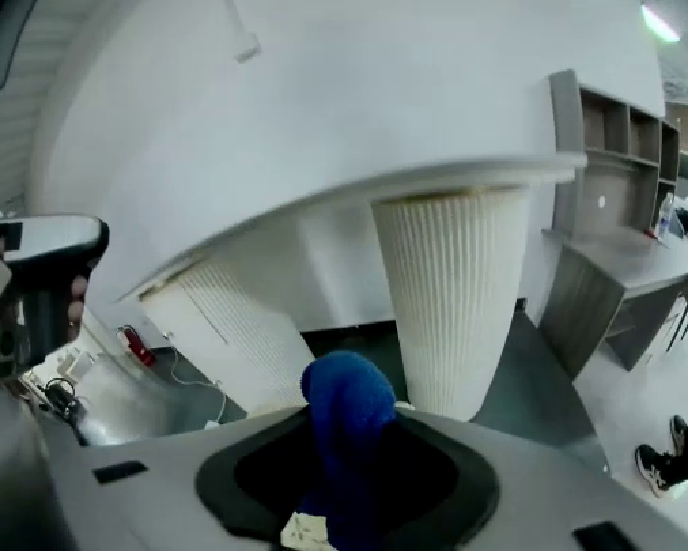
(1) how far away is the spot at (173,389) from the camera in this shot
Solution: 40.2 in
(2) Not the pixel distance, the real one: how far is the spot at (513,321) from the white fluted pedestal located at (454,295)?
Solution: 33.4 in
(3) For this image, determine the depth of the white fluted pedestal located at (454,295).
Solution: 13.2 in
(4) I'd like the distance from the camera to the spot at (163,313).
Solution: 16.7 in
